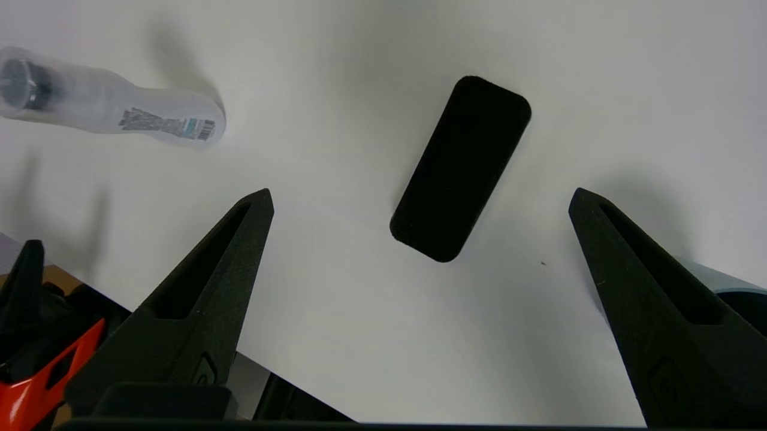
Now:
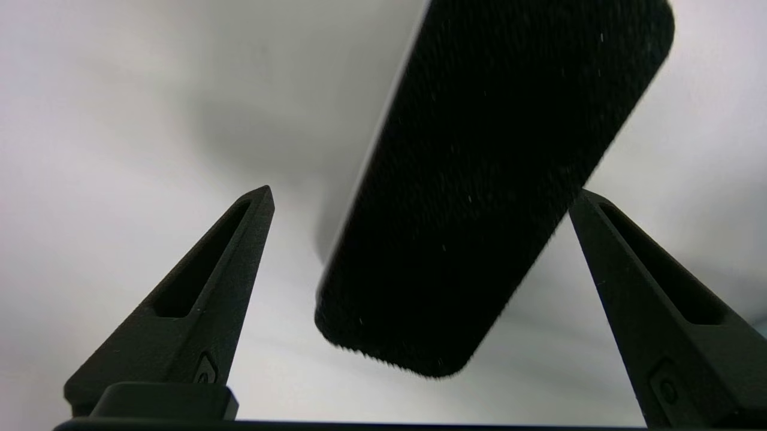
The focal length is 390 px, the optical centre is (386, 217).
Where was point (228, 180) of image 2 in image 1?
[358, 172]
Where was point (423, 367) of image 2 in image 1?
[436, 255]
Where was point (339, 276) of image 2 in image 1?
[404, 202]
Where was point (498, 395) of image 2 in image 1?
[480, 313]
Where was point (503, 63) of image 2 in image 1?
[473, 119]
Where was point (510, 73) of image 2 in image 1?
[476, 122]
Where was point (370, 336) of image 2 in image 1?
[413, 234]
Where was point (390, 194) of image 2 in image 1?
[430, 165]
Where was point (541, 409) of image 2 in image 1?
[506, 327]
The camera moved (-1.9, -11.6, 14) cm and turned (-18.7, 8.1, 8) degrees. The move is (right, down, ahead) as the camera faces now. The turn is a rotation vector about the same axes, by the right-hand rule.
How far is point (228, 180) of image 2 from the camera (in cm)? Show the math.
Match in image 1: (358, 172)
Lens distortion: small
Without the rotation = (358, 172) rotated by (18.7, -8.1, -8) degrees = (279, 40)
Shift in y = 40 − 180 = -140 px
Pixels from centre = 40 − 217 = -177 px
Depth = (focal length × move down − pixels from centre × move ahead) / shift = (390 × (-11.6) − (-177) × 14) / (-140) = (-4524 − (-2478)) / (-140) = -2046 / (-140) = 14.6 cm
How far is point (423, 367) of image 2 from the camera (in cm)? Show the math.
Match in image 1: (436, 255)
Lens distortion: small
Without the rotation = (436, 255) rotated by (18.7, -8.1, -8) degrees = (377, 123)
Shift in y = 123 − 367 = -244 px
Pixels from centre = 123 − 217 = -94 px
Depth = (focal length × move down − pixels from centre × move ahead) / shift = (390 × (-11.6) − (-94) × 14) / (-244) = (-4524 − (-1316)) / (-244) = -3208 / (-244) = 13.1 cm
